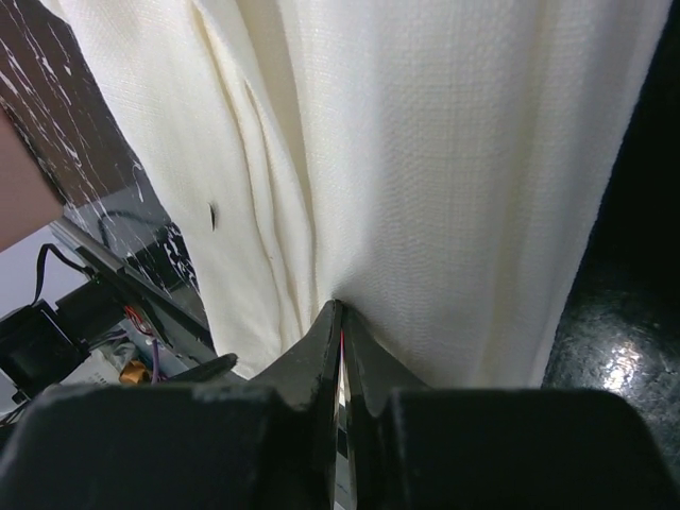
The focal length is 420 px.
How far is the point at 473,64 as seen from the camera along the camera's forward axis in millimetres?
64

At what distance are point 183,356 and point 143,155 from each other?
373mm

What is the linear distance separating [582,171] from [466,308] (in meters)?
0.04

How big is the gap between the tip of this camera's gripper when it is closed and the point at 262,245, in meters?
0.04

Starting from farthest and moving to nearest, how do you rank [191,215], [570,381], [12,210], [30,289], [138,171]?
[30,289] > [12,210] > [138,171] > [191,215] > [570,381]

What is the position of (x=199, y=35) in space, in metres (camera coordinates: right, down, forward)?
(-0.037, -0.057, 0.105)

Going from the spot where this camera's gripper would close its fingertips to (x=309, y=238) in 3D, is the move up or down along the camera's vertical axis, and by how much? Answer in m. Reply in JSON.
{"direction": "up", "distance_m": 0.026}

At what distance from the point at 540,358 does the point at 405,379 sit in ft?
0.14

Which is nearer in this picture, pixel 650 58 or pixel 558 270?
pixel 650 58

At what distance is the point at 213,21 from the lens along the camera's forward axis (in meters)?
0.09

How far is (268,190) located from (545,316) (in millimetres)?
83

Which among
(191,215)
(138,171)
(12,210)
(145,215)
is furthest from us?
(12,210)

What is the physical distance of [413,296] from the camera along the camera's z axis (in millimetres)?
105

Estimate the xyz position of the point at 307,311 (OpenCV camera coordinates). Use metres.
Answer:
(-0.014, 0.020, 0.156)

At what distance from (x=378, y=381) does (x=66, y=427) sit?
0.06m

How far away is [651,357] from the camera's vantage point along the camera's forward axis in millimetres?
84

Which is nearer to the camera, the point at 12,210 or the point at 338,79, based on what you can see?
the point at 338,79

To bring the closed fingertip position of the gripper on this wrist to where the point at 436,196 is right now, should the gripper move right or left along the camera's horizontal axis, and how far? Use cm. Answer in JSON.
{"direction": "right", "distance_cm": 2.0}

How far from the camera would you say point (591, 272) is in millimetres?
82

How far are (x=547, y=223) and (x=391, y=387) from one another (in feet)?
0.14

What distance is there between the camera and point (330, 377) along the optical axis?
0.08 m

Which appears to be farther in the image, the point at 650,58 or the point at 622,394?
the point at 622,394

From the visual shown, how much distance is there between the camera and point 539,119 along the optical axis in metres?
0.07

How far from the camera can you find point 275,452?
3.6 cm

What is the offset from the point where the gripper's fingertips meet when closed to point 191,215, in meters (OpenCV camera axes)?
(-0.060, -0.037, 0.018)

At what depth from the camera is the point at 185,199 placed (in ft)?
0.53

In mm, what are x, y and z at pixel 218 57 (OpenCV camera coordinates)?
(-33, -53, 108)
